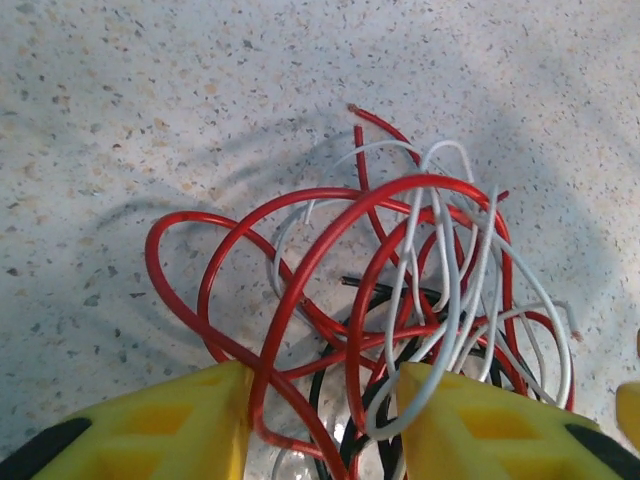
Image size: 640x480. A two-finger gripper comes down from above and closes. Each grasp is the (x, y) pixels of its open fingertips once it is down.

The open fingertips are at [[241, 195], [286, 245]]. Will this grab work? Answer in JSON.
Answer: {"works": true}

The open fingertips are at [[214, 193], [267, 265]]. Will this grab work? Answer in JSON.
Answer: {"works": true}

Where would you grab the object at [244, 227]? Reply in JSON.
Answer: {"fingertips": [[207, 204], [266, 265]]}

